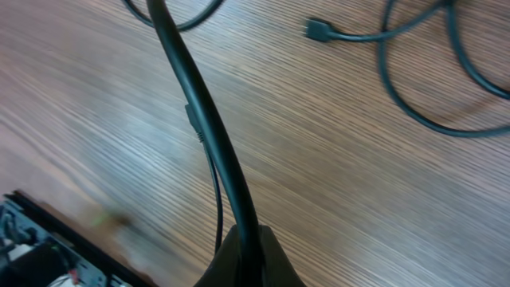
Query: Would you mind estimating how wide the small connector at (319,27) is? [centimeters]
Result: 2.0 centimeters
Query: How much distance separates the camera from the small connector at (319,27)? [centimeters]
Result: 20.9 centimeters
